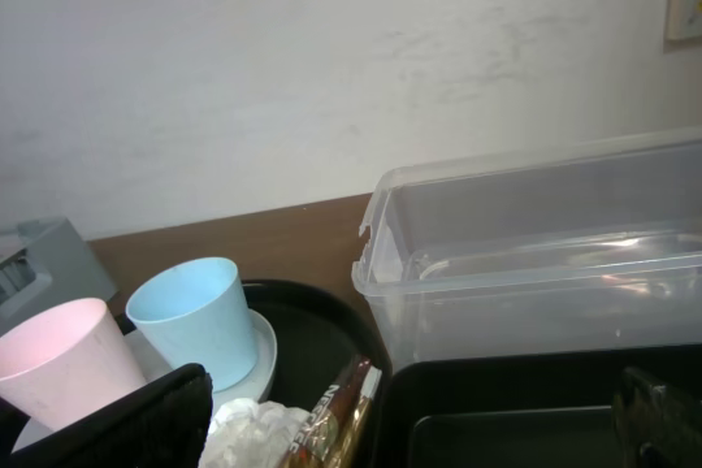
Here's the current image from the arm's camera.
From the wrist camera's view, on which side of the gripper, left or right, could another object sit without sharing the pink cup at pixel (68,368)'s side?
Right.

Using clock directions with 12 straight ahead, is the pink cup at pixel (68,368) nearer 9 o'clock or 3 o'clock for someone in front of the camera facing it?
3 o'clock.

